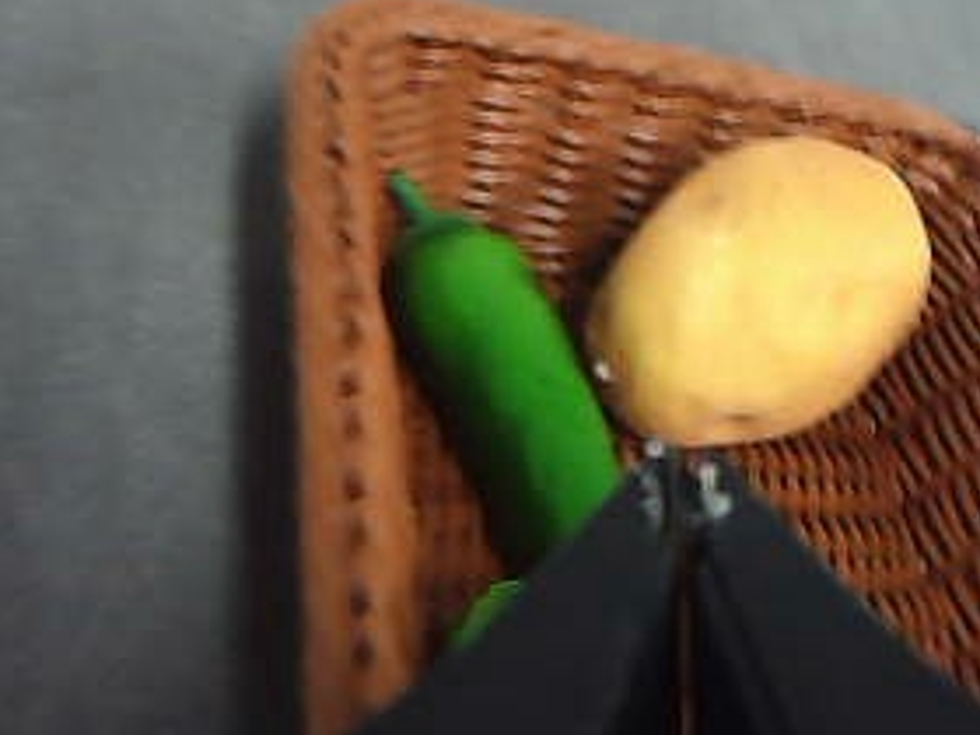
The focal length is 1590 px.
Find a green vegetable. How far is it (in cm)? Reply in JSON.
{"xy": [505, 376], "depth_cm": 32.5}
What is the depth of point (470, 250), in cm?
34.1
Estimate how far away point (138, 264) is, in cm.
35.7
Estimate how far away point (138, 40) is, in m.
0.405
